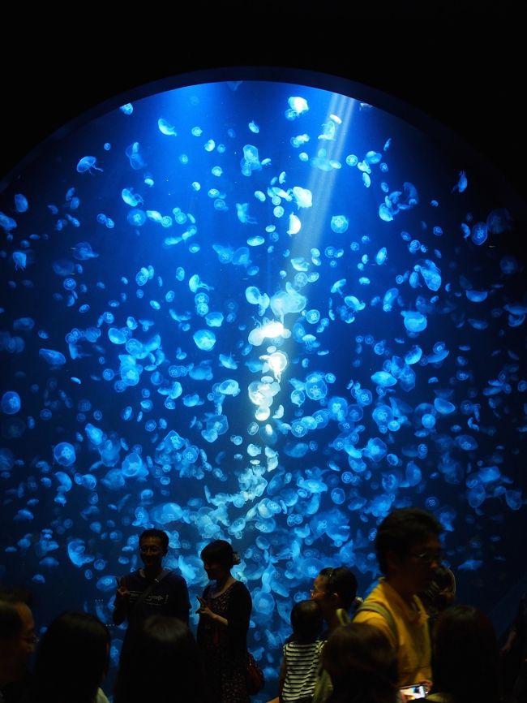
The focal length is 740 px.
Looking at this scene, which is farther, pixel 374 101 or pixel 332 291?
pixel 332 291

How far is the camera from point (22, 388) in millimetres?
7926

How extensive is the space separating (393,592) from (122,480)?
21.2 feet

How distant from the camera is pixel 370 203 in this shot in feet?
29.5

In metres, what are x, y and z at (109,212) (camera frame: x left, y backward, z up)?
(1.78, -8.56, 1.60)

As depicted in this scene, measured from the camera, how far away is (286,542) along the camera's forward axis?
8414mm

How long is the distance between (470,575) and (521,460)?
1311mm

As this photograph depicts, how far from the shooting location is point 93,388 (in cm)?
827

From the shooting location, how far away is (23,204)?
767 centimetres

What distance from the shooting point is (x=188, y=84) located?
14.5ft

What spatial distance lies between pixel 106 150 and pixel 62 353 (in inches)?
94.1

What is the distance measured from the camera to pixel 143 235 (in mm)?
8891

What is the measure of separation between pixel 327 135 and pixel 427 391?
3.28 m

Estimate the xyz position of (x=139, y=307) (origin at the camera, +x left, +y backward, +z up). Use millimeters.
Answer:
(1456, -8703, 517)

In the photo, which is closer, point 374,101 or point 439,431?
point 374,101

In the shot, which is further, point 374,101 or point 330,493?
point 330,493

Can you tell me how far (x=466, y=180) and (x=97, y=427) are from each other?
478 cm

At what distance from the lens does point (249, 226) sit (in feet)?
29.2

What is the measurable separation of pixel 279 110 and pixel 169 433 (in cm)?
405

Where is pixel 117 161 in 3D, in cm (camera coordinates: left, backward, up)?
(168, -856, 219)

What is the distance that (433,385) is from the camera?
27.1 feet
